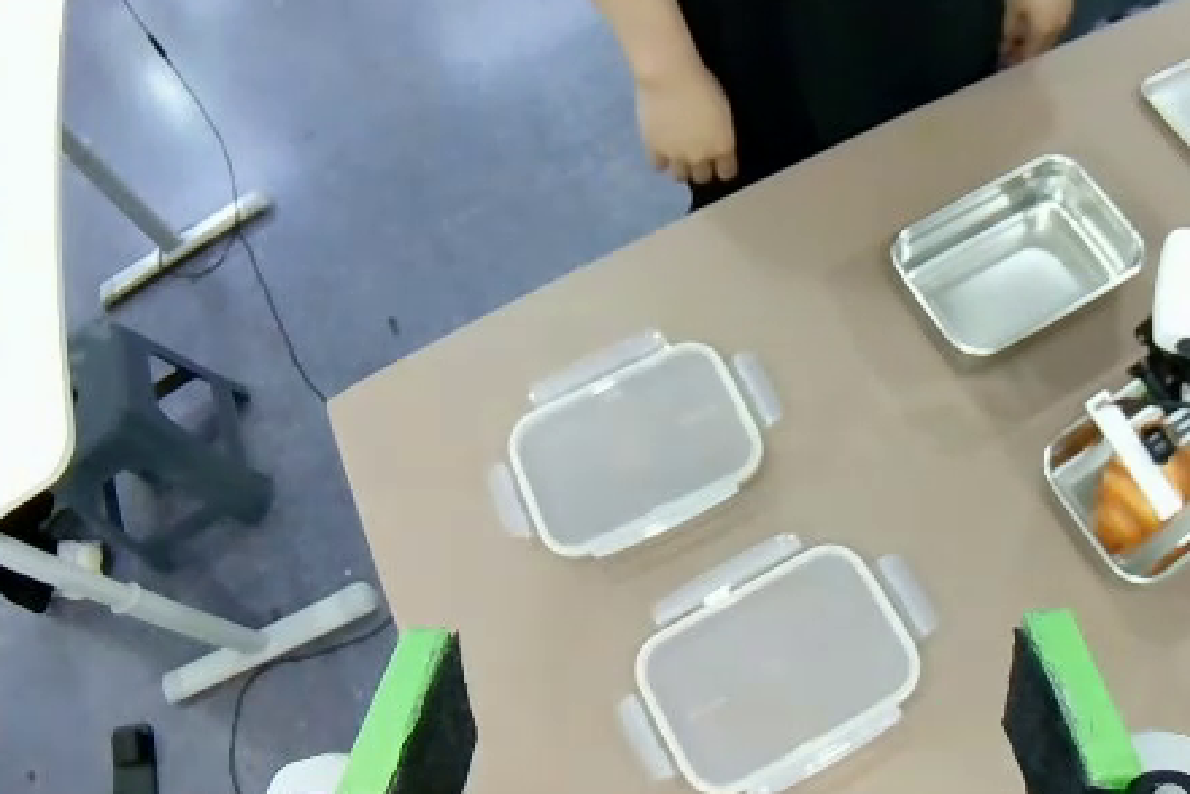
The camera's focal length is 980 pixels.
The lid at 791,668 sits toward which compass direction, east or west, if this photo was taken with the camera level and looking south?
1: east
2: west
2
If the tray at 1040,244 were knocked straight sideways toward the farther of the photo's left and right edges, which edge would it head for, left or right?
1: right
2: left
2
